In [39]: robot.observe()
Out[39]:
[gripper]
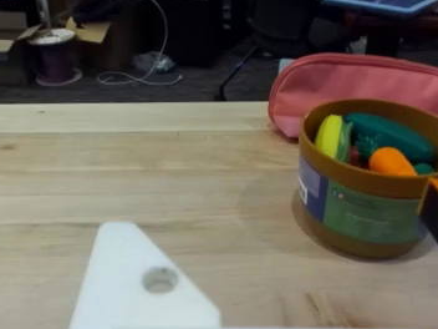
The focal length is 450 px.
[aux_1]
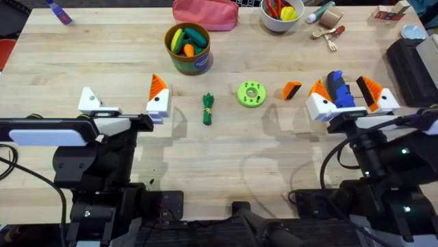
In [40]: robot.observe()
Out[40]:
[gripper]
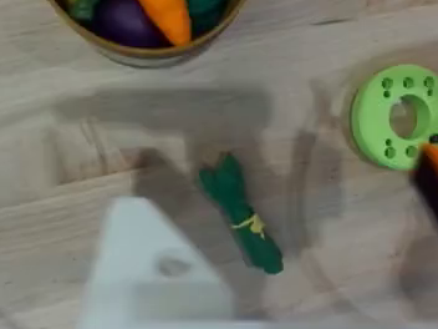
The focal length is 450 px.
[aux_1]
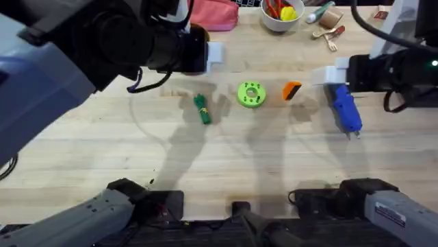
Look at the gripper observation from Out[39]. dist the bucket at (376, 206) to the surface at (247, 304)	12.9 centimeters
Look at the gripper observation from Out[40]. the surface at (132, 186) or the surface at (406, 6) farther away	the surface at (406, 6)
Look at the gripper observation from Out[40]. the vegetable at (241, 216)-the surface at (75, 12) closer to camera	the surface at (75, 12)
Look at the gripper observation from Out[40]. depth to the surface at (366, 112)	39.0 centimeters
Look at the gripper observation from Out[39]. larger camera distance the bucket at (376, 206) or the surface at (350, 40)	the surface at (350, 40)
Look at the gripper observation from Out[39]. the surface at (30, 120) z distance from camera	62.7 centimeters
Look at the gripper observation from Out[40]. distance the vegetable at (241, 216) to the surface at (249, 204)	1.3 centimeters
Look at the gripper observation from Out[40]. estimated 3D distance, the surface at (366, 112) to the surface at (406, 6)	12.0 centimeters
